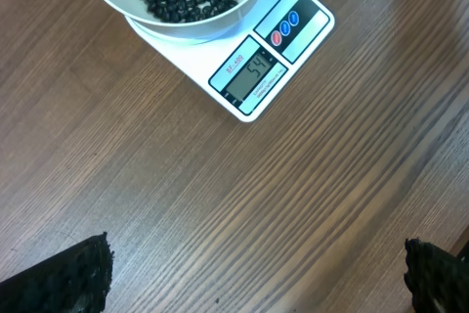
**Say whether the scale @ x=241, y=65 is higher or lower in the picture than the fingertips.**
higher

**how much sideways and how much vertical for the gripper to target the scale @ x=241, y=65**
left: 2.5 centimetres, up: 0.0 centimetres

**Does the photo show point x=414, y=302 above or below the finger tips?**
below

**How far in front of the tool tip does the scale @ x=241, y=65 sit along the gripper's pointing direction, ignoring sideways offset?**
25.7 centimetres

